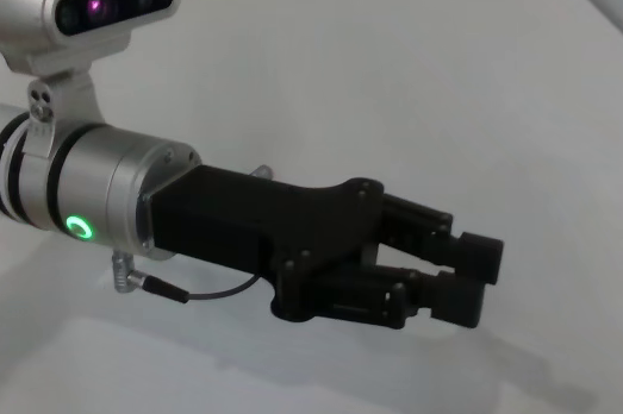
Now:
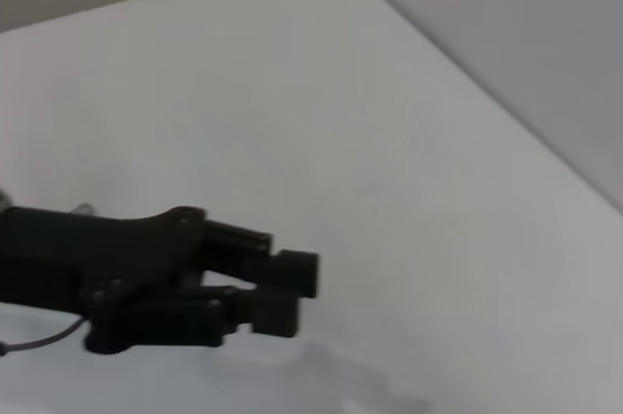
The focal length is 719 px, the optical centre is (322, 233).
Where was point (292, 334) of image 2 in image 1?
[474, 325]
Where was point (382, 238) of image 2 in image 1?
[553, 219]
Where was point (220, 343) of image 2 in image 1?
[403, 325]
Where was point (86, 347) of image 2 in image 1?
[272, 312]
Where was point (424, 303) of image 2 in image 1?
[596, 294]
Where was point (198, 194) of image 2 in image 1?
[358, 162]
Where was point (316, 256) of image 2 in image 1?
[501, 243]
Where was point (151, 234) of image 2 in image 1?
[334, 206]
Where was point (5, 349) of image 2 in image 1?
[187, 297]
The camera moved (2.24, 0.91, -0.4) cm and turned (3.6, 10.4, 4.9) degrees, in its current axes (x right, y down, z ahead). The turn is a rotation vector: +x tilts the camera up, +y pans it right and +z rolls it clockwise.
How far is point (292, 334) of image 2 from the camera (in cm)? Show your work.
In image 1: (474, 325)
Lens distortion: small
With the camera's turn undone = (474, 325) rotated by (-3.6, -10.4, -4.9) degrees = (351, 361)
Disparity in x = 351 - 292 = 59 px
Pixels from centre = 351 - 322 = 29 px
Depth = (focal length * move right - pixels from centre * move ahead) / disparity = (719 * 2.24 - 29 * (-0.4)) / 59 = (1610.56 - (-11.6)) / 59 = 1622.16 / 59 = 27.5 cm
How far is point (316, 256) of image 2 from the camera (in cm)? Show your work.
In image 1: (501, 243)
Lens distortion: small
With the camera's turn undone = (501, 243) rotated by (-3.6, -10.4, -4.9) degrees = (369, 278)
Disparity in x = 369 - 316 = 53 px
Pixels from centre = 369 - 322 = 47 px
Depth = (focal length * move right - pixels from centre * move ahead) / disparity = (719 * 2.24 - 47 * (-0.4)) / 53 = (1610.56 - (-18.8)) / 53 = 1629.36 / 53 = 30.7 cm
